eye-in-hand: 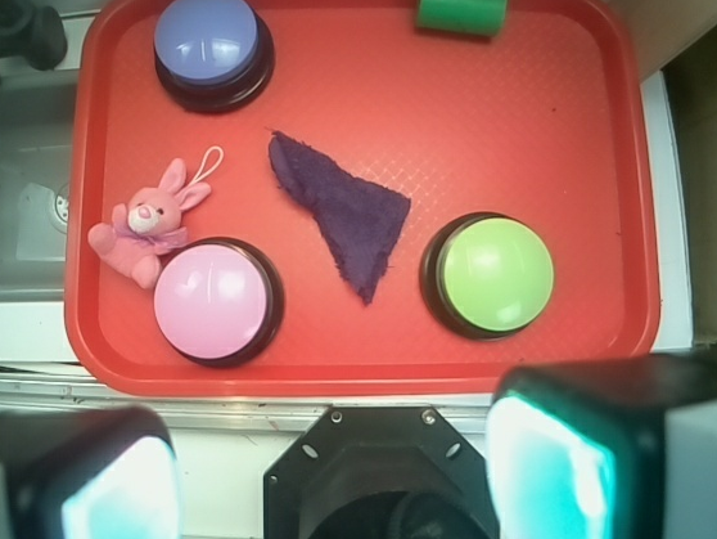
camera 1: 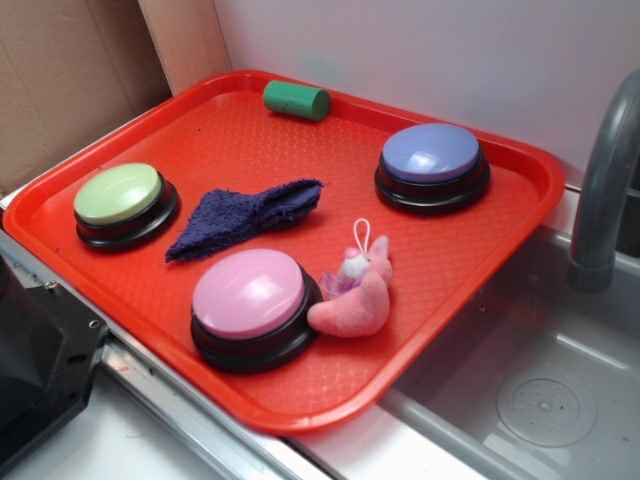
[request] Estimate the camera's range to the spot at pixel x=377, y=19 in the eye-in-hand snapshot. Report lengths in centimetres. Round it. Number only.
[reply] 32
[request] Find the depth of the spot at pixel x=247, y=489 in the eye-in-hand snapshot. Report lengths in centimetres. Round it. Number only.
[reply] 28
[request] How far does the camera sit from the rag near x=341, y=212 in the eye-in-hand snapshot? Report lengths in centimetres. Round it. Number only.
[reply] 29
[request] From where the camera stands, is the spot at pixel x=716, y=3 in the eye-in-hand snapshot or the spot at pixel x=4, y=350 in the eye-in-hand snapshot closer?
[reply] spot at pixel x=716, y=3 in the eye-in-hand snapshot
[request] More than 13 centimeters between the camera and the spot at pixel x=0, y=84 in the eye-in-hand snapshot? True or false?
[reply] true
